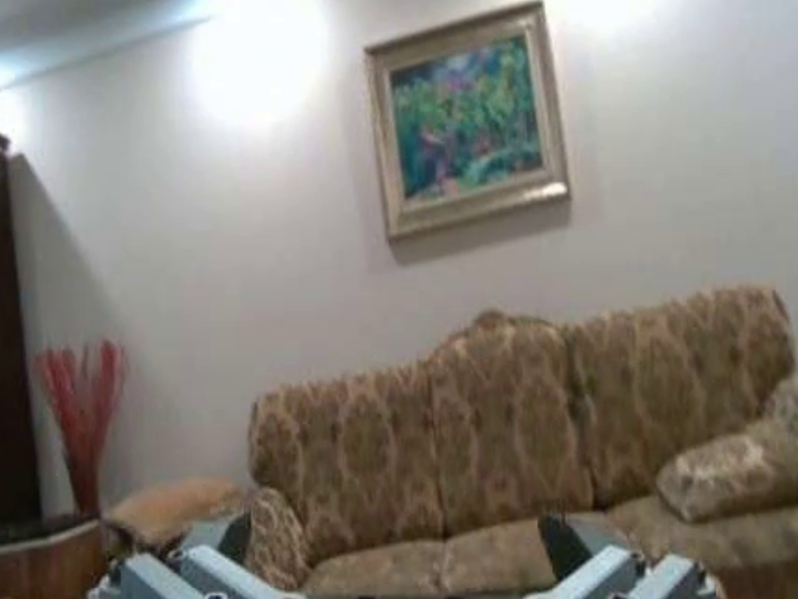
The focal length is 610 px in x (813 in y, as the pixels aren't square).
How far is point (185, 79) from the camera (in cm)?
286.1
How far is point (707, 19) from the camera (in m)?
2.50
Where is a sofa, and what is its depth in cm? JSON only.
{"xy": [545, 413], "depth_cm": 223.1}
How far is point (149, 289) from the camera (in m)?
2.84
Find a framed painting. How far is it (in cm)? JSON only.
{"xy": [467, 118], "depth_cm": 264.1}
